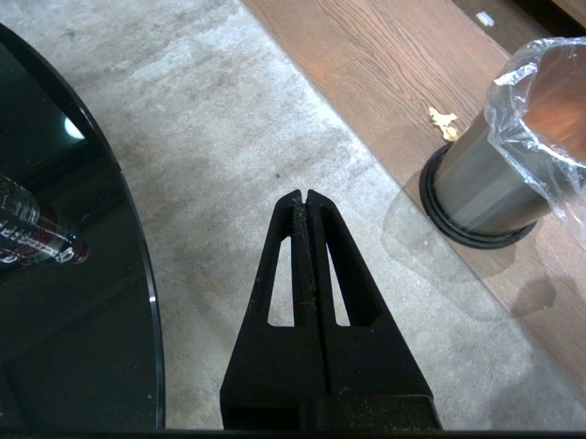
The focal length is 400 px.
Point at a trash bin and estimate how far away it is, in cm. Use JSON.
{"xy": [555, 154], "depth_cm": 47.0}
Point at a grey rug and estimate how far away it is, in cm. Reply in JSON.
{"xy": [227, 135], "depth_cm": 84.7}
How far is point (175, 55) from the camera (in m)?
0.92
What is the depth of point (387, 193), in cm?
79.9
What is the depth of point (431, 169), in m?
0.79
